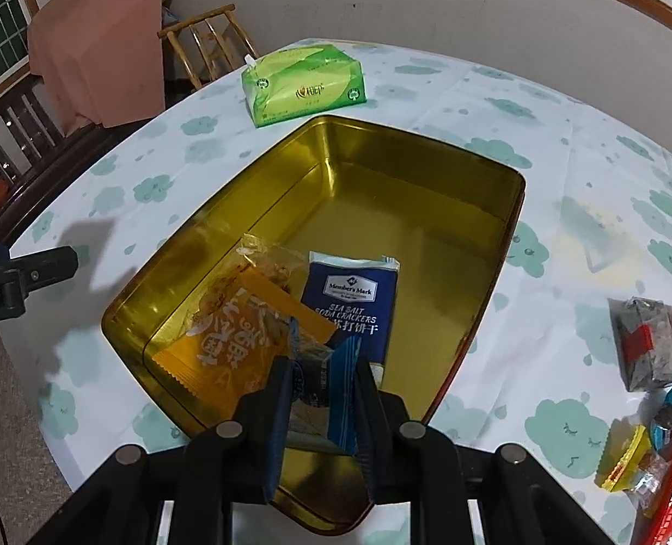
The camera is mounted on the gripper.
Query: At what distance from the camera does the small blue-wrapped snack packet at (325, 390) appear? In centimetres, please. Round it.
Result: 11
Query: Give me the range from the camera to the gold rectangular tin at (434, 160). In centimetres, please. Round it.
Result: 23
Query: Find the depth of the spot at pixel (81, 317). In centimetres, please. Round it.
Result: 22
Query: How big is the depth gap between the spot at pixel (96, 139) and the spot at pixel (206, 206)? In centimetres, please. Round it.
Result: 129
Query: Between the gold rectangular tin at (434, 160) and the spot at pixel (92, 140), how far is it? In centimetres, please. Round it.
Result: 208
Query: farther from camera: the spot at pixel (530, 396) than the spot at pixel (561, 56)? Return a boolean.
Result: false
